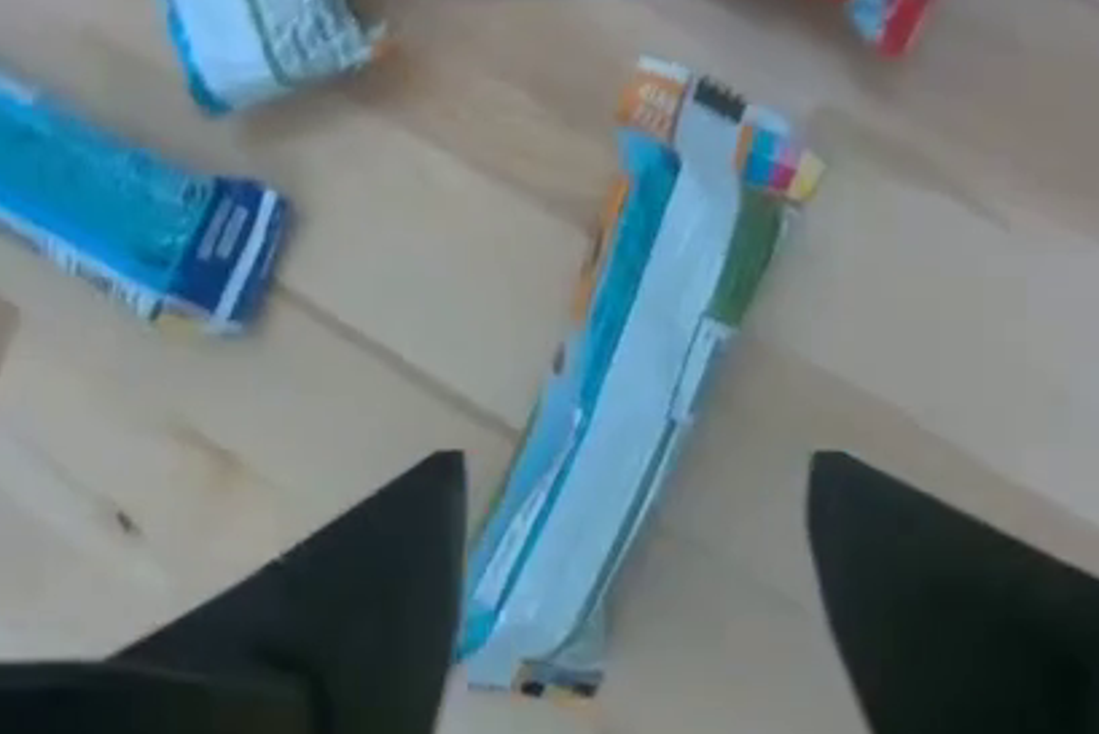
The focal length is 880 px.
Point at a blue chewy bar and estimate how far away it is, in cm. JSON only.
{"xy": [162, 232], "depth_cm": 18.4}
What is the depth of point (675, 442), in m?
0.158
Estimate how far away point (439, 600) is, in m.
0.090
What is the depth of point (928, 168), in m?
0.159
